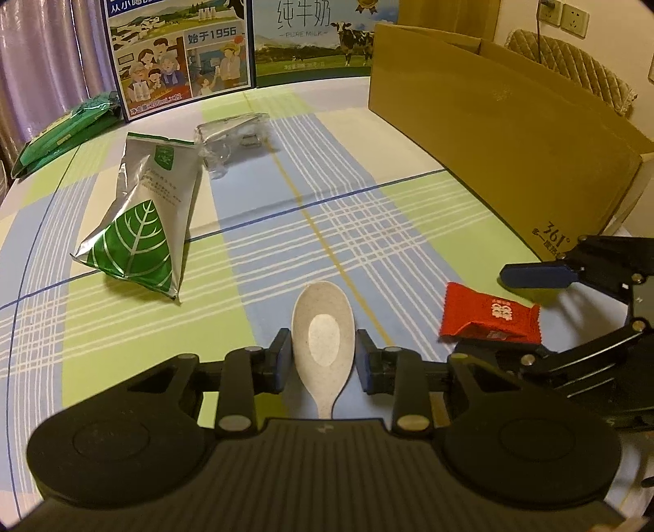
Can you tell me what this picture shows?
A black two-fingered gripper is at a pale spoon on a checked tablecloth, with a red packet, a silver and green packet, a cardboard box and some printed cartons around it.
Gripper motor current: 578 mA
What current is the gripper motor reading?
The gripper motor current reads 578 mA.
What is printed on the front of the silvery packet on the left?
It has a large green leaf with pale veins printed on it.
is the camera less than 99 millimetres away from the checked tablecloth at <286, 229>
No.
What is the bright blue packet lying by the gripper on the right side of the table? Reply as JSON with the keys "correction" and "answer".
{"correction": "The packet on the right is red, not blue.", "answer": "A small shiny red packet with pale printing on it."}
